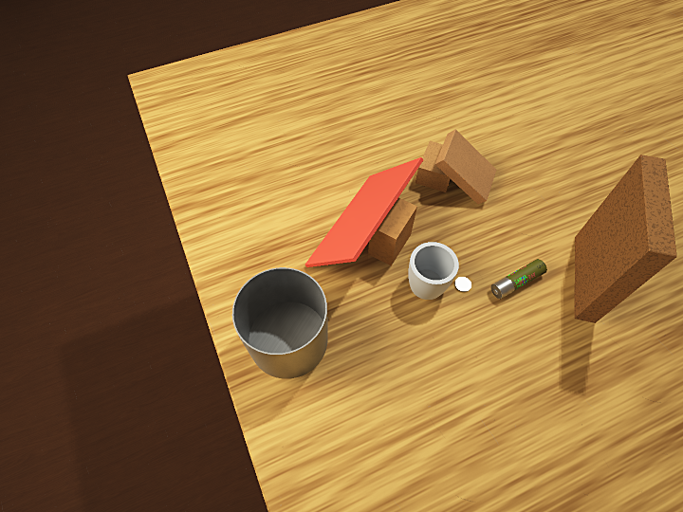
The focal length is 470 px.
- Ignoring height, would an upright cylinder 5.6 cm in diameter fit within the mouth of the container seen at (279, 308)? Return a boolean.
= true
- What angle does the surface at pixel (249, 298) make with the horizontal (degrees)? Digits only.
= 89
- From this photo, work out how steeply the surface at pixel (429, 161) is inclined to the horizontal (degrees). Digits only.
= 0
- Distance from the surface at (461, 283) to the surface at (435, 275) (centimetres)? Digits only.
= 3.0
